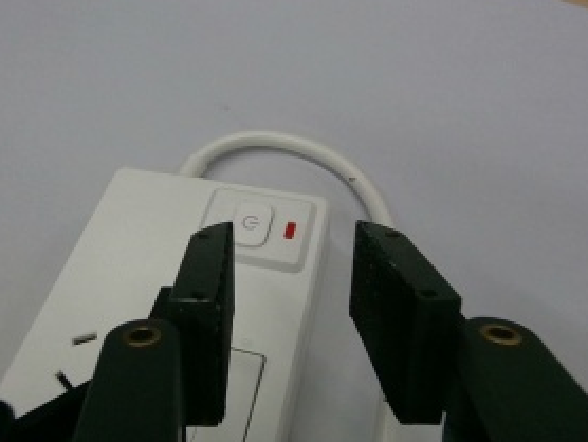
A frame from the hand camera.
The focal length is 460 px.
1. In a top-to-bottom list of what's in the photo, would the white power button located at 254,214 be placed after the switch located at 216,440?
No.
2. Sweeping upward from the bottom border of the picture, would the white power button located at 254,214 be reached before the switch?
No.
